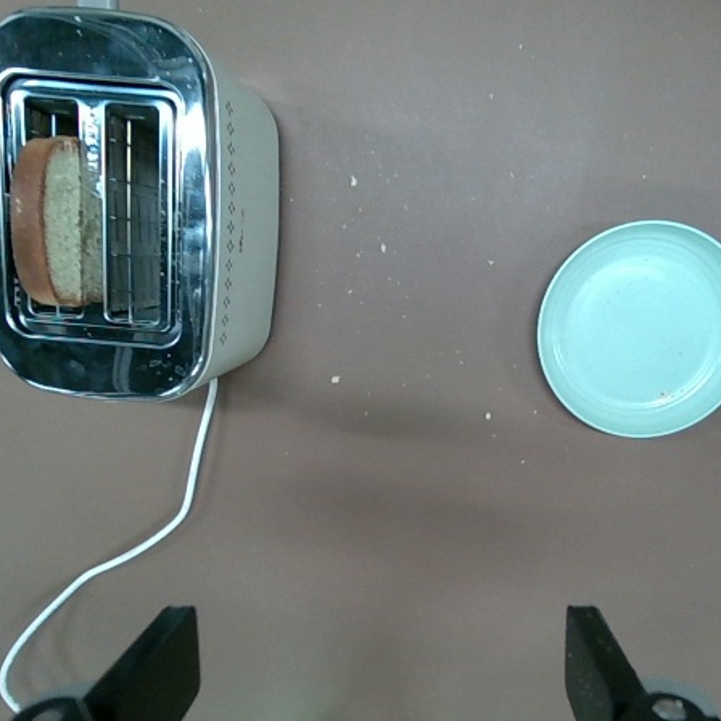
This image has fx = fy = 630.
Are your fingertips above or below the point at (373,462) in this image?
below
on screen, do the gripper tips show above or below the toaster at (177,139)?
below
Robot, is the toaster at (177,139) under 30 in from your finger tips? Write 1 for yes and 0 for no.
1
